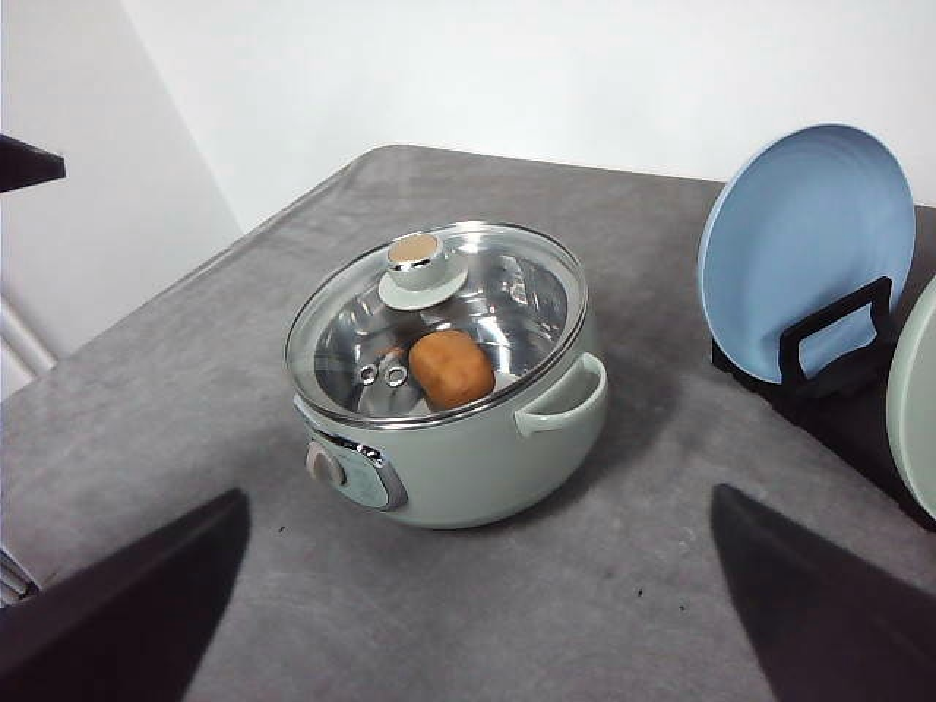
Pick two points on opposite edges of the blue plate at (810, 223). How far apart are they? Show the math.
True span ≈ 19.5 cm
Edges: (704, 310), (905, 176)
Span in pixels = √((905 - 704)² + (310 - 176)²) = 242 px
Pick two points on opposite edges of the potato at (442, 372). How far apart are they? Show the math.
True span ≈ 5.5 cm
Edges: (421, 385), (479, 351)
Span in pixels = √((479 - 421)² + (385 - 351)²) = 67 px
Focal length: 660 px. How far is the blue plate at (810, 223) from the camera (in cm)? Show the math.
Distance = focal length · true span / span in pixels = 660 · 19.5 / 242 = 53.2 cm
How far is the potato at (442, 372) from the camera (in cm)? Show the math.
Distance = focal length · true span / span in pixels = 660 · 5.5 / 67 = 54.2 cm
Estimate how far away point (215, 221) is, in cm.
160.9
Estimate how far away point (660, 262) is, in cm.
72.0
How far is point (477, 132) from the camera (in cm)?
101.0
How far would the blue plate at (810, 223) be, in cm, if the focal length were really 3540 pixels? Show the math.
Distance = focal length · true span / span in pixels = 3540 · 19.5 / 242 = 285.2 cm
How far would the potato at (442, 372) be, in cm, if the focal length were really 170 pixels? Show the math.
Distance = focal length · true span / span in pixels = 170 · 5.5 / 67 = 14.0 cm
